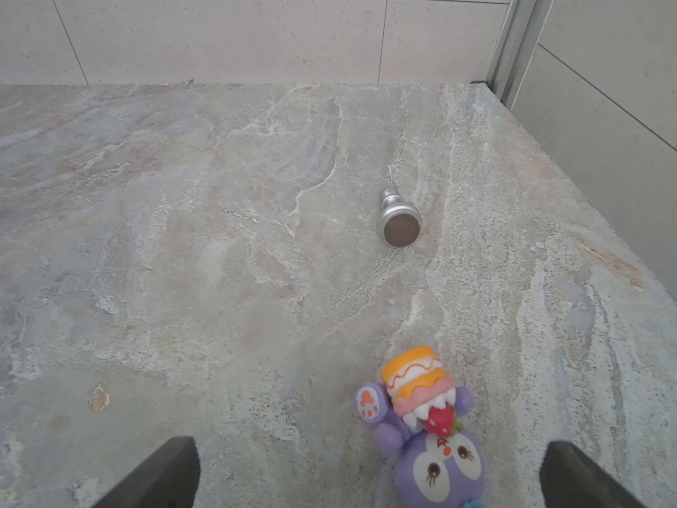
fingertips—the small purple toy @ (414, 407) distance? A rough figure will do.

2 in.

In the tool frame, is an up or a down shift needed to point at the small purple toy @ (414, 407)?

Down.

